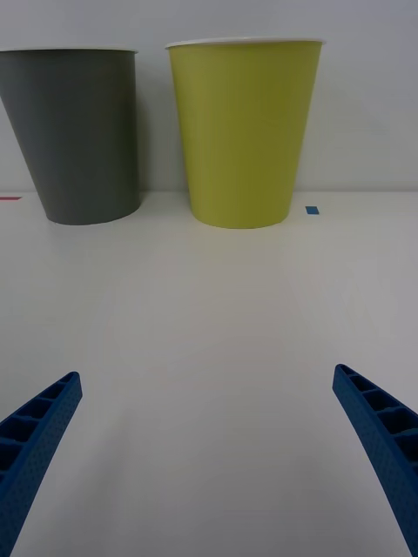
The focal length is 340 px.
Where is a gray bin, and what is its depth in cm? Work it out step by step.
Pixel: (76, 128)
Edge pixels: (66, 48), (72, 224)
Size in the image = sqrt((72 - 66)**2 + (224 - 48)**2) = 176 px
Actual size ~ 23.0 cm
Depth = focal length * actual size / size in the image = 340 * 23.0 / 176 = 44.4 cm
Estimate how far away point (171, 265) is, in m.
0.412
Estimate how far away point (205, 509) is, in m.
0.181
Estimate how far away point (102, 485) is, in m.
0.193
